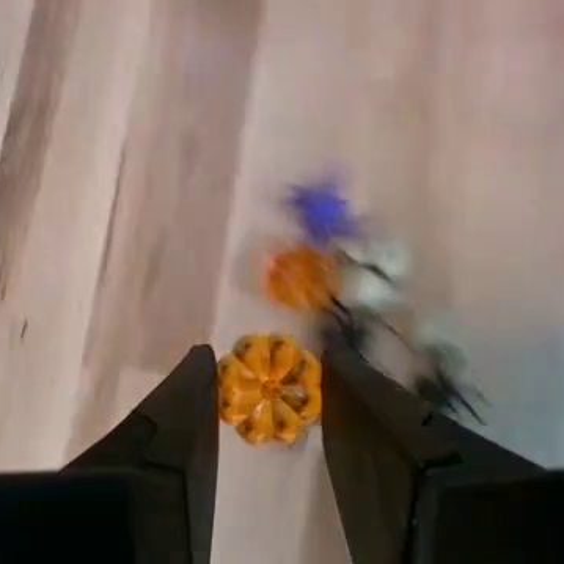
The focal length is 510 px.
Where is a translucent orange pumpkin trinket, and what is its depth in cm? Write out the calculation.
Position in the image: (271, 373)
Edges: (270, 336), (270, 439)
Span in the image = 439 − 336 = 103 px
Physical span ≈ 2.1 cm
Distance = focal length × physical span / span in the image = 510 × 2.1 / 103 = 10.4 cm
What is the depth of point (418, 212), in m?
0.190
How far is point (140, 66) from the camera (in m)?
0.191
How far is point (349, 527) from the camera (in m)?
0.085
